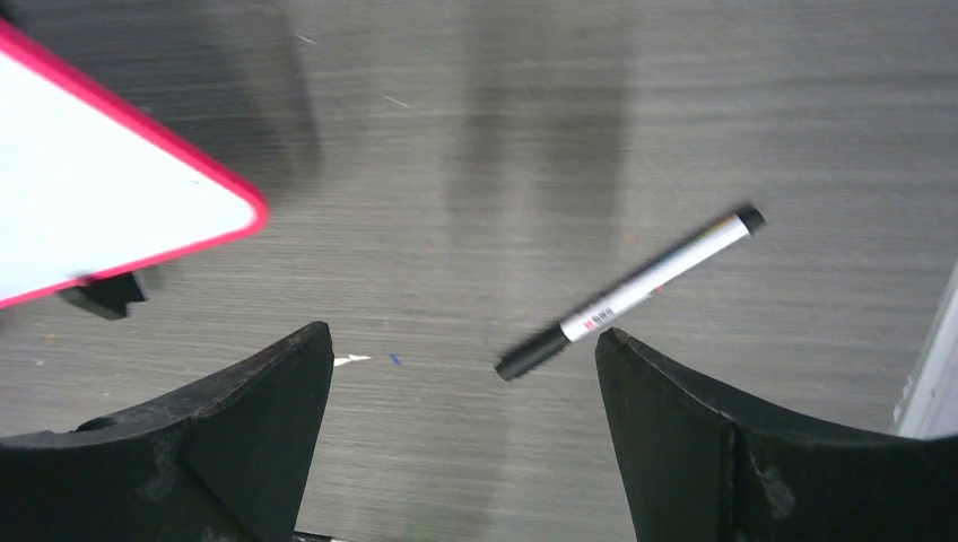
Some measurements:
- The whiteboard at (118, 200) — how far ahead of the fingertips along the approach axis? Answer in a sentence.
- Along where the gripper points, the separation between its tips and the whiteboard is 6.2 cm.
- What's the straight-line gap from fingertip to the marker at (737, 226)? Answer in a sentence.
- The gap between the jaw tips and the marker at (737, 226) is about 13.8 cm.
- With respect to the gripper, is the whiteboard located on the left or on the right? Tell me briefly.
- The whiteboard lies to the gripper's left.
